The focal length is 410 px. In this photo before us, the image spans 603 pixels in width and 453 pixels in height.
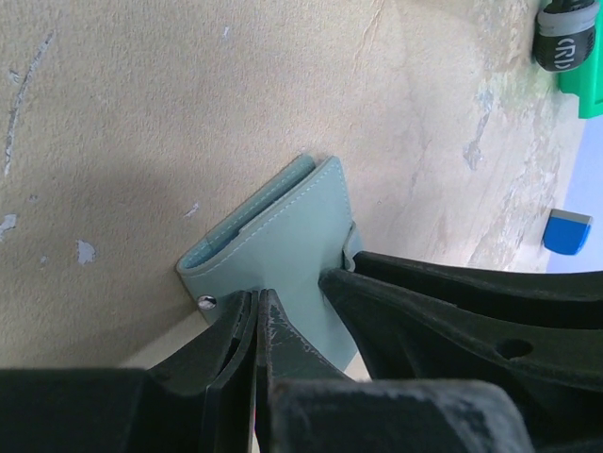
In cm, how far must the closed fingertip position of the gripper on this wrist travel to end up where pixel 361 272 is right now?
5.3

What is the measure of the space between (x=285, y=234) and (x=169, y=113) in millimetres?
63

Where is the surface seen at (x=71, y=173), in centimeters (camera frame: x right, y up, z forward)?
(-6.2, 1.4, 10.5)

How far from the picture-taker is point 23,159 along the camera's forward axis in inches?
3.79

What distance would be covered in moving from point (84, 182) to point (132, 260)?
0.029 metres

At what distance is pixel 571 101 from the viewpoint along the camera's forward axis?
464 millimetres

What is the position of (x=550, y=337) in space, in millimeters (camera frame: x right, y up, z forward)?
(66, -29, 110)

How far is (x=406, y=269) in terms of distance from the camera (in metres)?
0.162

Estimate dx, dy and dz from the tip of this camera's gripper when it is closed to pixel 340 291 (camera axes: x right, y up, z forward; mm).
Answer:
(31, 0, 17)

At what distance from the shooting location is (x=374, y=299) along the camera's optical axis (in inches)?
5.86

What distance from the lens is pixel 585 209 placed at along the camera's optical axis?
0.571 metres

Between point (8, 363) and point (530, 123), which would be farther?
point (530, 123)

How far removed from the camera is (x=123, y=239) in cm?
12.1

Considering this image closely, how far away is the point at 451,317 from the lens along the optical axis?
5.05 inches

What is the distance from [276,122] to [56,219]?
84 millimetres

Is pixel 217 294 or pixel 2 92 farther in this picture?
pixel 217 294

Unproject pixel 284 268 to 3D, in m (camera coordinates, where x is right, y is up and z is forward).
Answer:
(-0.007, -0.017, 0.163)

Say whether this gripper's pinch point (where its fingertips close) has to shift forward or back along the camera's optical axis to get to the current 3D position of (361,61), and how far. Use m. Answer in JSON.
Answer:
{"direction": "forward", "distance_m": 0.035}

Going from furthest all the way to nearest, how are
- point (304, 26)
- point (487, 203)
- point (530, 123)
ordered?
point (530, 123)
point (487, 203)
point (304, 26)

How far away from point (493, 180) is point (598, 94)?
14.1cm

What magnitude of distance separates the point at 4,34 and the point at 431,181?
231 millimetres

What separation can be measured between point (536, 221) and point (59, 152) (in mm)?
513

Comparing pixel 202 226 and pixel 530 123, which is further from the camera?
pixel 530 123

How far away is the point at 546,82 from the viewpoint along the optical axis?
38.4 centimetres

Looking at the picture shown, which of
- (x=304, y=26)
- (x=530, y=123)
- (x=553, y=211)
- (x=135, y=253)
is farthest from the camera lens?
(x=553, y=211)

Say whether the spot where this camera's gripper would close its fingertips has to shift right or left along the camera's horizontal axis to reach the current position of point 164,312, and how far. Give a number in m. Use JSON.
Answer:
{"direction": "left", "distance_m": 0.032}

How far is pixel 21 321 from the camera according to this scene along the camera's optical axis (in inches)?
4.12
